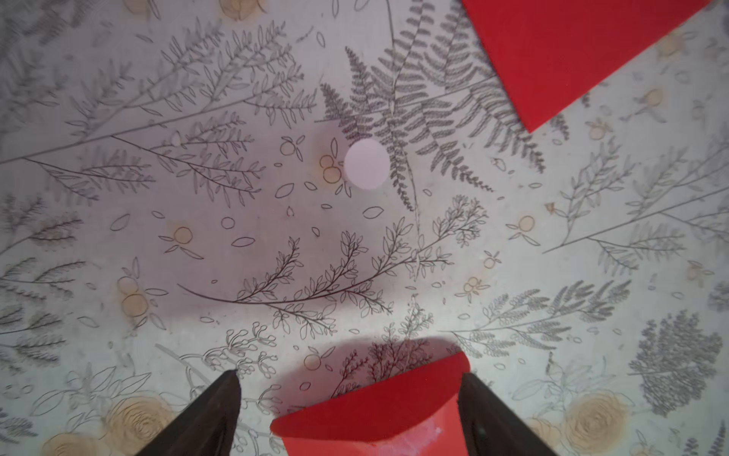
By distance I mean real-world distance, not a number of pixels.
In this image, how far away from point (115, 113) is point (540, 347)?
244 mm

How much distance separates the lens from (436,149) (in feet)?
0.414

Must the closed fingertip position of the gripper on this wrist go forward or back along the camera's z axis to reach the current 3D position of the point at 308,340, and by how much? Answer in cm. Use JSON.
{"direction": "forward", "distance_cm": 4.0}

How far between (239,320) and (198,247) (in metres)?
0.039

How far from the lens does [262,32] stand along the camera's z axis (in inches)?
4.48

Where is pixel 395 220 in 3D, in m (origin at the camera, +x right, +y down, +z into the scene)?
(0.020, -0.008, 0.130)

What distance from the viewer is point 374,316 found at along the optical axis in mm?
136

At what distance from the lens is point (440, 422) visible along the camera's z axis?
0.111m

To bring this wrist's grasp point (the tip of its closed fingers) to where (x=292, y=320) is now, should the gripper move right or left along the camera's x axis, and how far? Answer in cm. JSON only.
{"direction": "left", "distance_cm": 3.3}

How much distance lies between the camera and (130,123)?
116mm

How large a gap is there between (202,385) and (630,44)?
266 mm

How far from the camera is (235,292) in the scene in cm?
12.9

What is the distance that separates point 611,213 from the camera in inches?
5.39

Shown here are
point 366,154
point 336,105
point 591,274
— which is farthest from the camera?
point 591,274

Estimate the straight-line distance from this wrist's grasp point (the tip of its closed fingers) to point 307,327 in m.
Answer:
0.047

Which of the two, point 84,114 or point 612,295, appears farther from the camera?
point 612,295

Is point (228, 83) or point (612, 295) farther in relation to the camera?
point (612, 295)

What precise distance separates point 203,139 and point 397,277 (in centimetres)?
11.3

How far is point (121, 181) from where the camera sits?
0.389 feet

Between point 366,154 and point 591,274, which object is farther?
point 591,274

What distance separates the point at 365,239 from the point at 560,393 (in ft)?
0.479

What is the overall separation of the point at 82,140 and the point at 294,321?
0.125 metres

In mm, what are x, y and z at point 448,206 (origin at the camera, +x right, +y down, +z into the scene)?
(48, -14, 131)

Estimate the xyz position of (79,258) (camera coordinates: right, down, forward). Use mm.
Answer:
(-132, 10, 122)

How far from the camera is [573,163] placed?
13.2cm

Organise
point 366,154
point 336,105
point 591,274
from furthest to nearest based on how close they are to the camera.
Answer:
point 591,274 > point 336,105 > point 366,154

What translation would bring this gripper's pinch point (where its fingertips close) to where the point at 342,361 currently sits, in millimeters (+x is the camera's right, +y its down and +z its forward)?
(-7, 13, 43)
